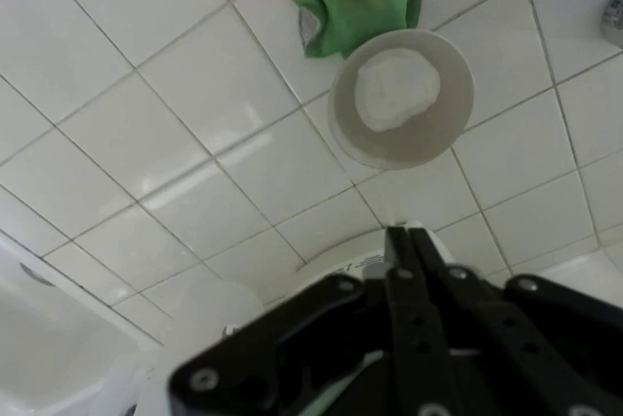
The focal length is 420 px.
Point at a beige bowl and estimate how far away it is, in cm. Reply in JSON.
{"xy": [401, 148], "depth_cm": 40.3}
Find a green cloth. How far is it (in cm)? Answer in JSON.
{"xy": [340, 22], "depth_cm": 35.2}
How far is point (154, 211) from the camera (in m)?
0.495
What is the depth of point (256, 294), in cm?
58.7
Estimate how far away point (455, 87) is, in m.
0.375
